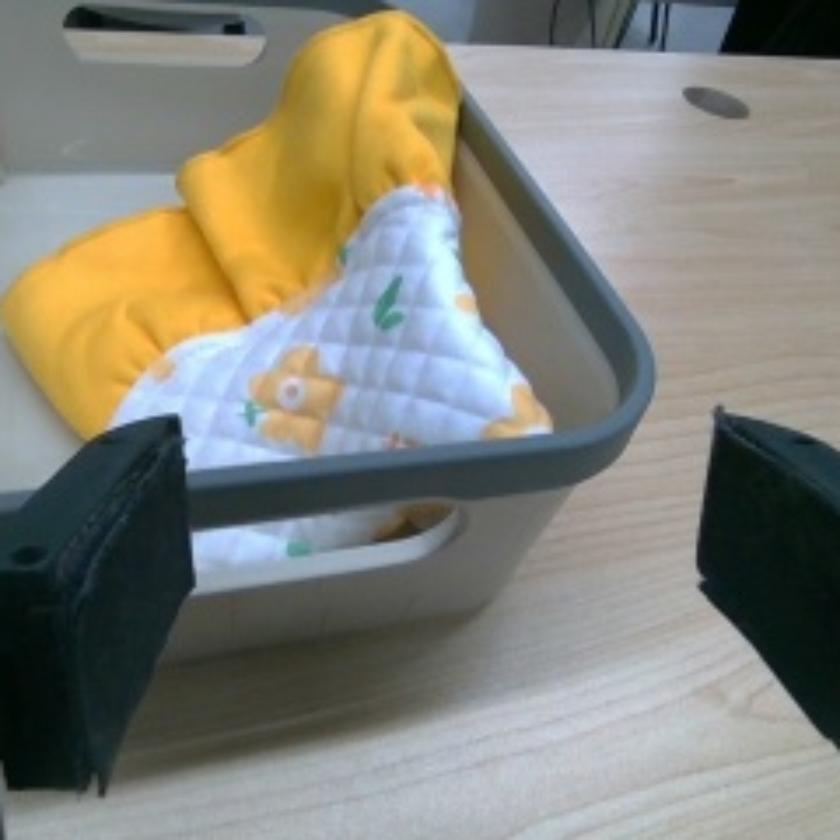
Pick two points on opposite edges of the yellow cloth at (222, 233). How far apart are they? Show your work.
Actual size ≈ 16.9 cm
Edge pixels: (37, 377), (447, 60)
Size in pixels = sqrt((447 - 37)^2 + (377 - 60)^2) = 518 px
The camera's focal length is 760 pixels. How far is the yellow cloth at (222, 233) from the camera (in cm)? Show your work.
Distance from the camera = focal length * actual size / size in pixels = 760 * 16.9 / 518 = 24.8 cm
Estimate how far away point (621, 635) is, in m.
0.23
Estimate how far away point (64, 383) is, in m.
0.23
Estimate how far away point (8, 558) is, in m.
0.07
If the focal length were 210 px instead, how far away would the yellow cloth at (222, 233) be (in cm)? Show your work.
Distance from the camera = focal length * actual size / size in pixels = 210 * 16.9 / 518 = 6.9 cm
